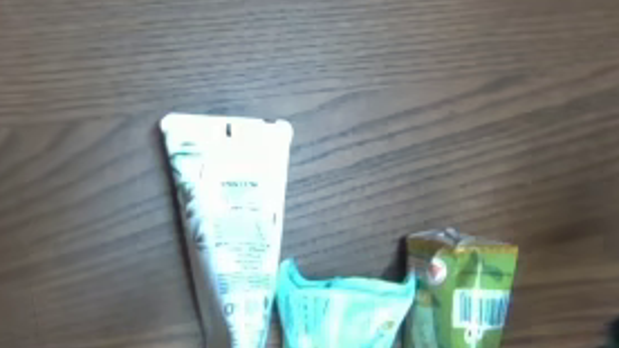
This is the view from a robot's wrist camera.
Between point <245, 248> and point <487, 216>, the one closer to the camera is point <245, 248>.
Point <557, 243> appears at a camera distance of 46.1 cm.
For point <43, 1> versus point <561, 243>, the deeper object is point <561, 243>.
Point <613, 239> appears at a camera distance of 47.0 cm.
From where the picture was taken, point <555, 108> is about 46.7 cm away.
